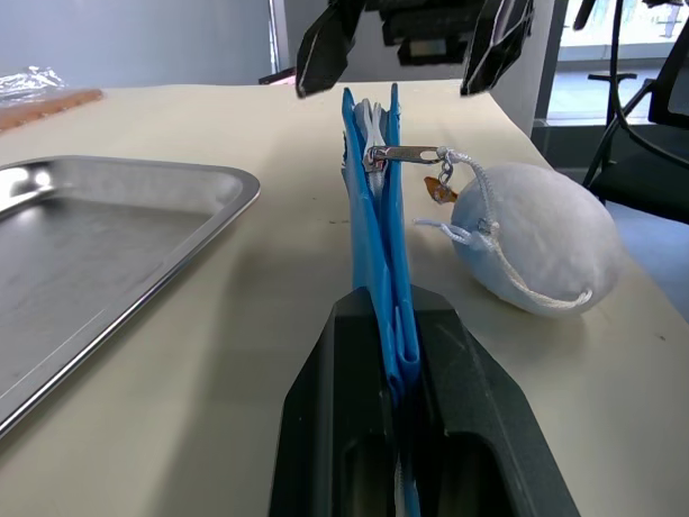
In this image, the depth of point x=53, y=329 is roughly 8 in.
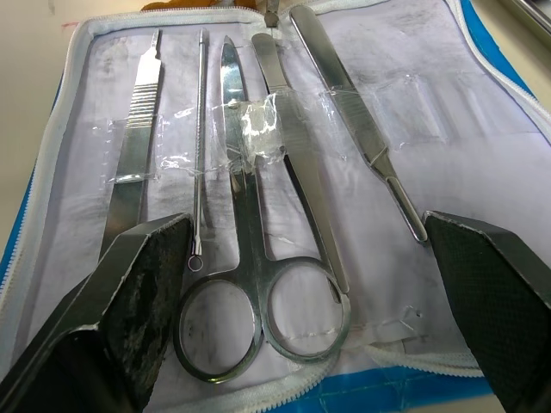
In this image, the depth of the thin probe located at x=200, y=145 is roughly 5 in.
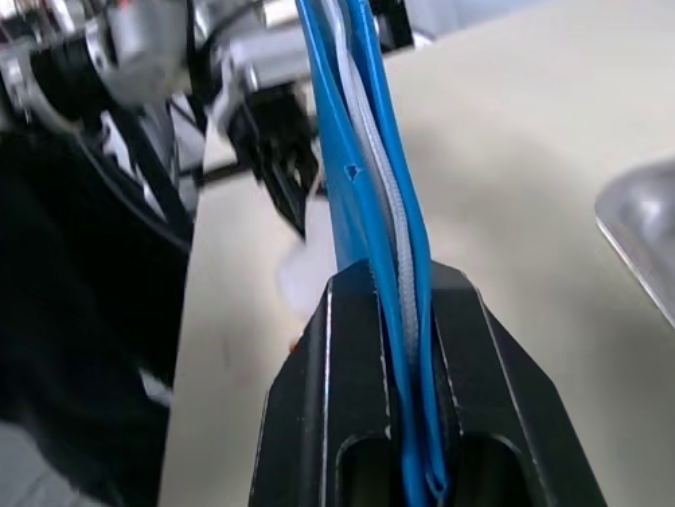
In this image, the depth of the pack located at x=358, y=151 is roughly 4 in.
